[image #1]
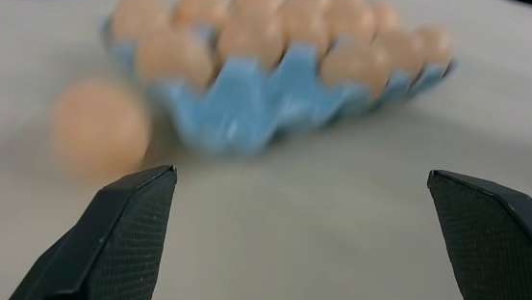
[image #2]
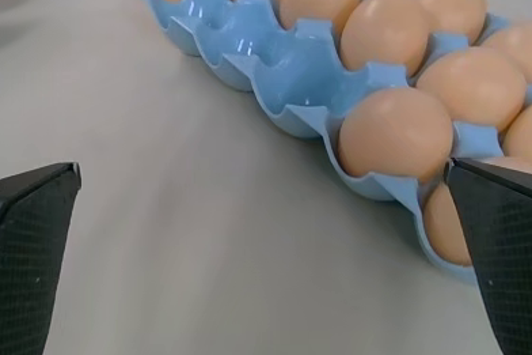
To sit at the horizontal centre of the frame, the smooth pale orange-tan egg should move left.
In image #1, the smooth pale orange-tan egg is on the left.
